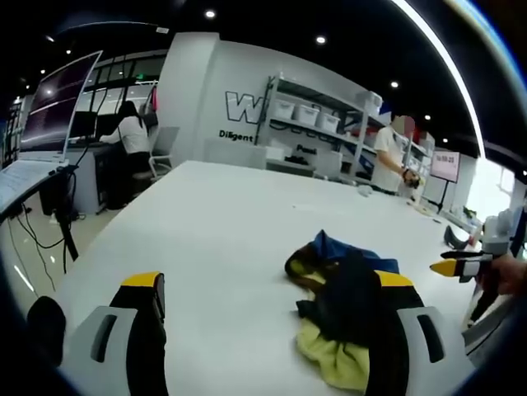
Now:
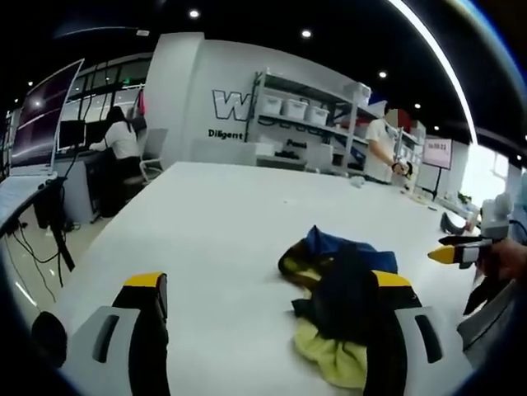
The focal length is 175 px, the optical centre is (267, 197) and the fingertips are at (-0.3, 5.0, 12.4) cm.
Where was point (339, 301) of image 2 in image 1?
[343, 304]
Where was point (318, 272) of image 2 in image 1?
[323, 276]
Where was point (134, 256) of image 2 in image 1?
[138, 250]
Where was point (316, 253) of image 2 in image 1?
[323, 257]
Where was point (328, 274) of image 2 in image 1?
[333, 278]
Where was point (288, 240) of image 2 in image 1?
[295, 244]
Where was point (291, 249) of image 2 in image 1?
[299, 251]
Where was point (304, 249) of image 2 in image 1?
[311, 252]
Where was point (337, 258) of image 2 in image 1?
[342, 262]
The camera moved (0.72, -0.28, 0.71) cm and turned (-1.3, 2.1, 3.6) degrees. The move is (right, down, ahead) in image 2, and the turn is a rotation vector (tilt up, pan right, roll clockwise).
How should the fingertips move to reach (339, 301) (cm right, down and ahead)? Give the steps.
In image 1: (343, 304)
Lens distortion: too large to triangulate
Depth by eye ≈ 16.8 cm
Right of the camera ≈ 8.5 cm
Down from the camera ≈ 12.2 cm
Offset = (right, down, depth) - fingertips = (8.5, 12.2, 16.8) - (-0.3, 5.0, 12.4) = (8.8, 7.2, 4.4) cm
Between the fingers? no
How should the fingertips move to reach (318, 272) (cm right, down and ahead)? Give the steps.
In image 1: (323, 276)
Lens distortion: too large to triangulate
Depth by eye ≈ 25.1 cm
Right of the camera ≈ 8.0 cm
Down from the camera ≈ 11.8 cm
Offset = (right, down, depth) - fingertips = (8.0, 11.8, 25.1) - (-0.3, 5.0, 12.4) = (8.3, 6.8, 12.7) cm
Between the fingers? no
